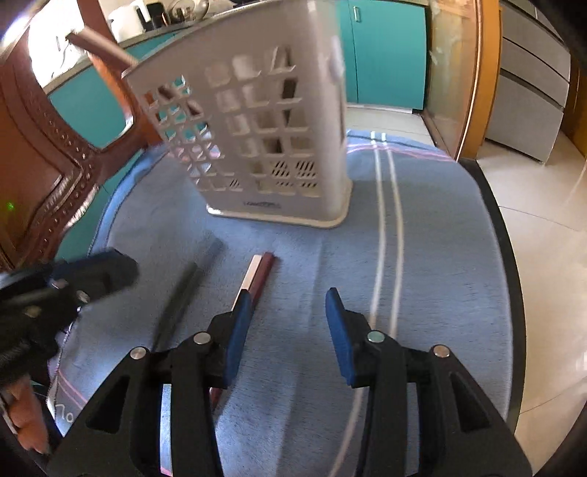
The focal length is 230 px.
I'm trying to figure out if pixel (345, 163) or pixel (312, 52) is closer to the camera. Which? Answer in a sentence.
It's pixel (312, 52).
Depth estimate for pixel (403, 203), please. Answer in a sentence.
That's 15.9 cm.
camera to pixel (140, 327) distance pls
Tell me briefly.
Roughly 14.4 cm from the viewpoint.
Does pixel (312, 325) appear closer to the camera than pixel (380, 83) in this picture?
yes
